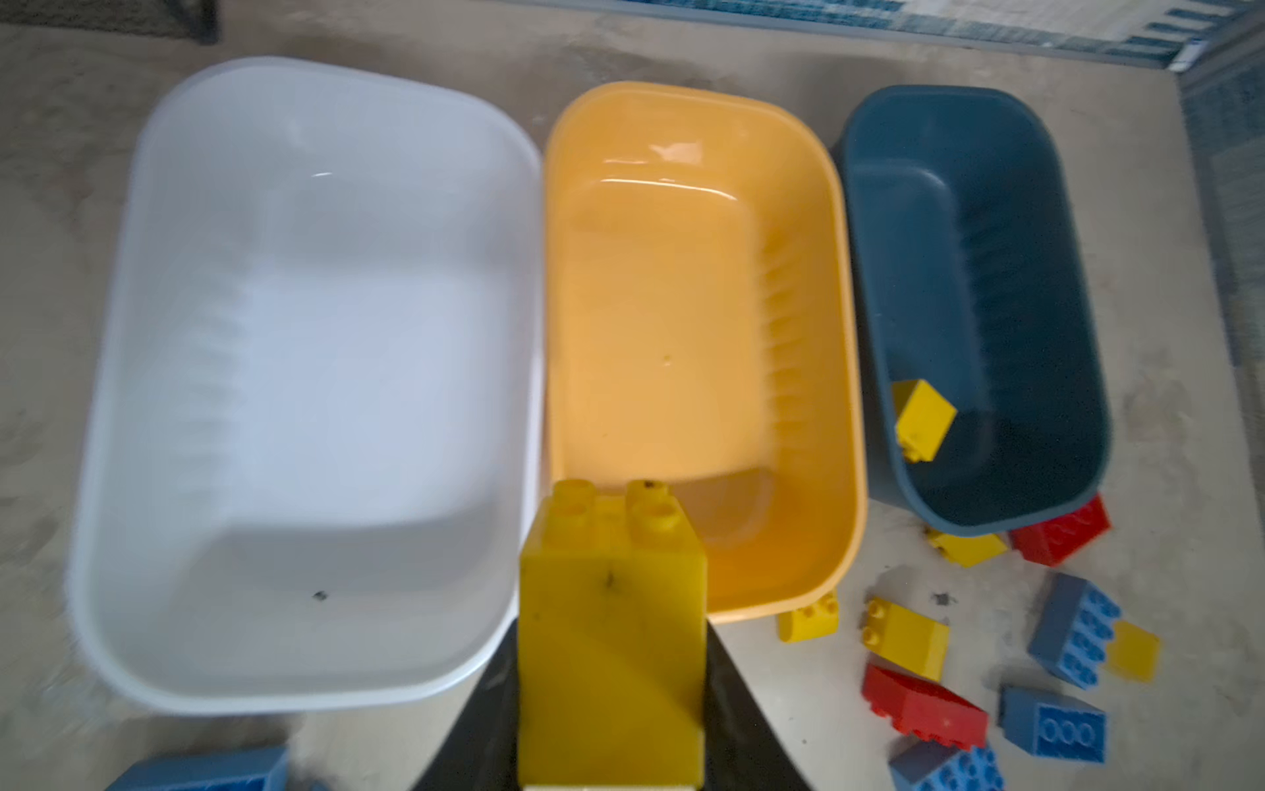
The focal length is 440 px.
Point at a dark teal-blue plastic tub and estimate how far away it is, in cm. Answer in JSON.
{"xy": [1074, 322], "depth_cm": 27.8}
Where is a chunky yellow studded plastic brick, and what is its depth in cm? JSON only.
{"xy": [611, 617], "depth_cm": 7.4}
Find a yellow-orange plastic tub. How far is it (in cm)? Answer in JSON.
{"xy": [845, 356], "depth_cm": 23.4}
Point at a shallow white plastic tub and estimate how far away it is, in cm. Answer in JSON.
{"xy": [137, 343], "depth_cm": 17.3}
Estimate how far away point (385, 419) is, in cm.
24.2
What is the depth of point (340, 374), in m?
0.239
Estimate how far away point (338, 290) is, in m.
0.243
